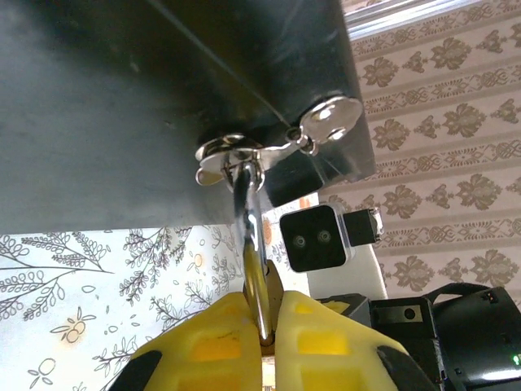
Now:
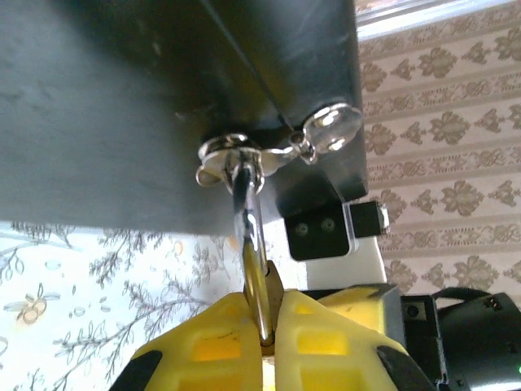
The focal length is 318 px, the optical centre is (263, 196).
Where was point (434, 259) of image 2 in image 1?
[451, 254]
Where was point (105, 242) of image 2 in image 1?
[132, 262]
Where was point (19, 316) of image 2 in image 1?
[63, 337]
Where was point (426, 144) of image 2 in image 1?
[441, 138]
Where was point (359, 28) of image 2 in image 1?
[368, 23]
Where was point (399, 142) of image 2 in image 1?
[412, 137]
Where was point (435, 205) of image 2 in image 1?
[451, 199]
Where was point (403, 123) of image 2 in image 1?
[416, 117]
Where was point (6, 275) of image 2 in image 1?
[50, 302]
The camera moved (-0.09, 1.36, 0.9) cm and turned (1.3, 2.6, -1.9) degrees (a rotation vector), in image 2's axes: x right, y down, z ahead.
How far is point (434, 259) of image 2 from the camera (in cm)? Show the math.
In image 1: (451, 254)
Lens distortion: small
With the camera's turn undone = (451, 254) rotated by (-1.3, -2.6, 1.9) degrees = (431, 266)
Parallax in y = 266 - 259 = 7 px, too small to triangulate
Depth ≈ 59.7 cm
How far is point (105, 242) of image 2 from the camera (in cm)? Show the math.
In image 1: (132, 262)
Lens distortion: small
With the camera's turn undone = (132, 262) rotated by (-1.3, -2.6, 1.9) degrees = (112, 266)
Parallax in y = 266 - 242 = 24 px
Pixels from centre = 266 - 196 = 70 px
Depth = (focal length * move down - pixels from centre * move ahead) / parallax = (318 * 1.36 - 70 * 0.9) / 24 = (432.48 - 63) / 24 = 369.48 / 24 = 15.4 cm
